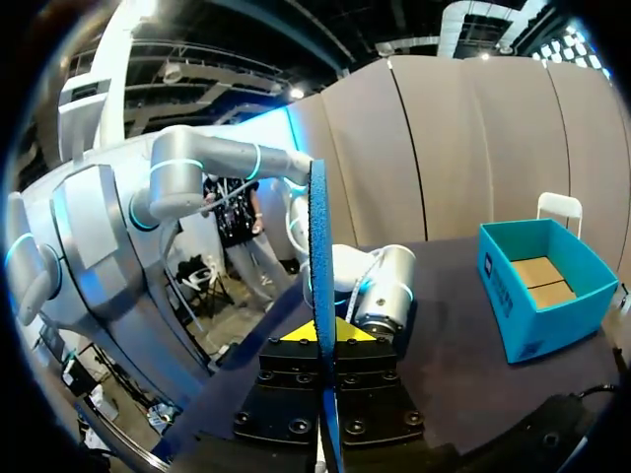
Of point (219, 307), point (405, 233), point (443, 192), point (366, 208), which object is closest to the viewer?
point (443, 192)

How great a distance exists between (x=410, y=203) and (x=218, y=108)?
4.304 meters

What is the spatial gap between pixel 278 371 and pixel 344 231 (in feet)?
6.943

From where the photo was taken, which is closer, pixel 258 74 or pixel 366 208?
pixel 366 208

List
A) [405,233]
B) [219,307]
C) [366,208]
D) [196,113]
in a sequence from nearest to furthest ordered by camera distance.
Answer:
[405,233], [366,208], [219,307], [196,113]

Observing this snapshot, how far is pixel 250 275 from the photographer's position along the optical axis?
5.642 ft

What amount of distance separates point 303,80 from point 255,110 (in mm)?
1272

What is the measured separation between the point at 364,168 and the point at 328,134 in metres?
0.509

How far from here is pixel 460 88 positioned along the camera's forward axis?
100.6cm

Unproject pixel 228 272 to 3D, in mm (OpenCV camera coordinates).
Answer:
(-1585, 474, 2957)

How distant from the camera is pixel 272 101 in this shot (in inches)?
145.99

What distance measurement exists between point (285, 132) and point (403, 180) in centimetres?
118.9

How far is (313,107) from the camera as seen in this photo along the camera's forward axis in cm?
169.5

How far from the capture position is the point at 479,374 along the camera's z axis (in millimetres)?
243

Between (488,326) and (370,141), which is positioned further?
(370,141)

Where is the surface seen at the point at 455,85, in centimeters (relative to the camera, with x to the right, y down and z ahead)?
(95.4, -118.6, 100.6)

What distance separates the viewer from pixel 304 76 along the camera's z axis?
354.3 centimetres

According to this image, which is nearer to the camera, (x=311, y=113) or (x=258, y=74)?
(x=311, y=113)

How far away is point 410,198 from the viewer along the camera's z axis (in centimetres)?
147.5

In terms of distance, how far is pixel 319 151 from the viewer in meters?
1.867

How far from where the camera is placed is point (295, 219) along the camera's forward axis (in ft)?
1.818

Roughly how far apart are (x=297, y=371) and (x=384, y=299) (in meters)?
0.294

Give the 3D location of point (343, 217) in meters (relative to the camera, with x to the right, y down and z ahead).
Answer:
(0.144, -0.255, 2.114)
